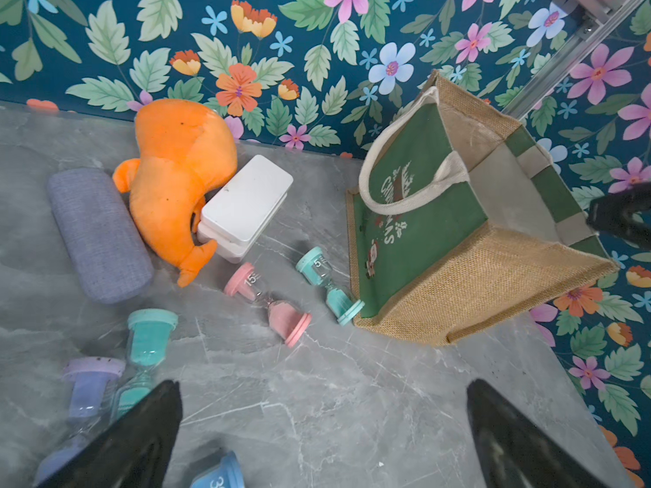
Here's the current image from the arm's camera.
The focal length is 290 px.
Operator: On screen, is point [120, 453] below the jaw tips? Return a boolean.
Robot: True.
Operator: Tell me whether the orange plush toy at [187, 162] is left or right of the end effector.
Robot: Left.
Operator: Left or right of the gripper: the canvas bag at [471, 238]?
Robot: Right.
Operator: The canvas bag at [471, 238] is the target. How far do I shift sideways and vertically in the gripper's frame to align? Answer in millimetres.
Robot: Right by 130 mm, down by 40 mm.
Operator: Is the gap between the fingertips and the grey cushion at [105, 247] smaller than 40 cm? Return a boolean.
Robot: True
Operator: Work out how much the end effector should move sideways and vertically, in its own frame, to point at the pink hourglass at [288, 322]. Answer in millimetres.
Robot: Left by 46 mm, down by 158 mm.
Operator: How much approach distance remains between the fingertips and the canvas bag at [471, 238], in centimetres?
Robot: About 17.0 cm.
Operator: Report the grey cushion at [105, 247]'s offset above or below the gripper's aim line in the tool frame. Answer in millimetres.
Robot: Down by 59 mm.
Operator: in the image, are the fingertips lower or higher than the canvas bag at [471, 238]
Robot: Lower.
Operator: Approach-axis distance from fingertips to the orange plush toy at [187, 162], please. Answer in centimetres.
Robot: About 27.9 cm.
